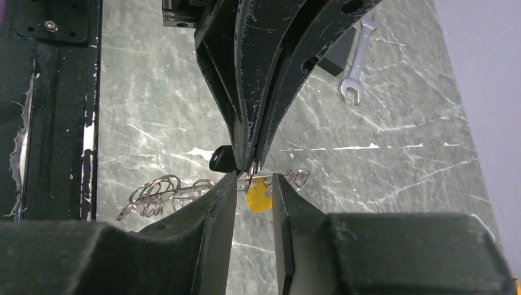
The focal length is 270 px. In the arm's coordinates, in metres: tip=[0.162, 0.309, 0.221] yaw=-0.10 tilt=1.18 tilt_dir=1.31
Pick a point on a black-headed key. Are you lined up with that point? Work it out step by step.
Black-headed key: at (220, 160)
Spot straight below the gripper: (202, 204)
Gap right in the picture ≈ -0.009 m (as if seen from straight overhead; perspective puts the point's pixel right of the landing spot)
Gap up in the picture ≈ 0.023 m
Picture right, in the arm's axes = (cos(yaw), sin(yaw)) = (cos(-0.10), sin(-0.10)) = (0.995, -0.100)
Picture up, in the arm's axes = (-sin(yaw), cos(yaw)) = (0.100, 0.995)
Move = gap right · picture right + gap up · picture up = -0.009 · (0.995, -0.100) + 0.023 · (0.100, 0.995) = (-0.007, 0.024) m
Goal = tip + move = (0.162, 0.309) + (-0.007, 0.024) = (0.155, 0.333) m
Distance to move = √((-0.007)² + 0.024²) = 0.025 m
Lined up (within 0.02 m)? 0.025 ≥ 0.02, so no
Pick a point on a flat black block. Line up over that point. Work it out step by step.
Flat black block: at (341, 53)
Spot straight below the gripper: (202, 204)
Gap right in the picture ≈ 0.215 m
Gap up in the picture ≈ 0.259 m
Picture right, in the arm's axes = (cos(yaw), sin(yaw)) = (cos(-0.10), sin(-0.10)) = (0.995, -0.100)
Picture up, in the arm's axes = (-sin(yaw), cos(yaw)) = (0.100, 0.995)
Move = gap right · picture right + gap up · picture up = 0.215 · (0.995, -0.100) + 0.259 · (0.100, 0.995) = (0.240, 0.236) m
Goal = tip + move = (0.162, 0.309) + (0.240, 0.236) = (0.402, 0.545) m
Distance to move = √(0.240² + 0.236²) = 0.337 m
Lined up to begin with (within 0.02 m)? 0.337 ≥ 0.02, so no
